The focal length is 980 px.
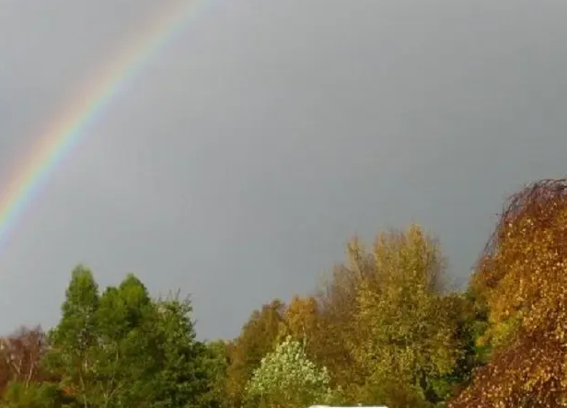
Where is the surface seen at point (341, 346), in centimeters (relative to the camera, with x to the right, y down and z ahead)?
(390, 955, 6588)

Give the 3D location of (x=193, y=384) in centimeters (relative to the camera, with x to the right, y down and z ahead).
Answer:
(-565, 1135, 6158)

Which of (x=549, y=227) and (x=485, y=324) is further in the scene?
(x=485, y=324)

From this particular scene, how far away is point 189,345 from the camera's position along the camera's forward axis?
63143mm

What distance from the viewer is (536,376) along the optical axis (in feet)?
26.3

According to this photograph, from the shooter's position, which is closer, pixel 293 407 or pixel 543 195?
pixel 543 195

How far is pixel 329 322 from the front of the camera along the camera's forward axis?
7031 centimetres

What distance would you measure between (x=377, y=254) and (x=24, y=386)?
2592 centimetres

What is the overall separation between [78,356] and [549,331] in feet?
159

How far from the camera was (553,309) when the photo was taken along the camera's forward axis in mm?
8341

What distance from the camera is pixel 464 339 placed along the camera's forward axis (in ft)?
188

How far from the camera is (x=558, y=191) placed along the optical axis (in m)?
9.08

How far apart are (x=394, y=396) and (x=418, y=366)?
12386 millimetres

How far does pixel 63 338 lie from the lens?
2150 inches

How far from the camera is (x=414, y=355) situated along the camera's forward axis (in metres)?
55.7

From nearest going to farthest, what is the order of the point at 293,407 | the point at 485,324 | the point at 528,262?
the point at 528,262, the point at 293,407, the point at 485,324

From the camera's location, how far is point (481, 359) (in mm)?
51618

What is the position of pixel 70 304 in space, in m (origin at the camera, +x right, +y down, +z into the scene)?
(-12.08, 5.69, 55.31)

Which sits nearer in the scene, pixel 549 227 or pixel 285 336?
pixel 549 227

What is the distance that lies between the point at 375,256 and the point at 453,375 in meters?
9.10

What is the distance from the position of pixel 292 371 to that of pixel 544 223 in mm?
43062

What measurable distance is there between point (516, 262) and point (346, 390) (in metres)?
50.4

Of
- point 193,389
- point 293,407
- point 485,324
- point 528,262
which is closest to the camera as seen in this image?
point 528,262
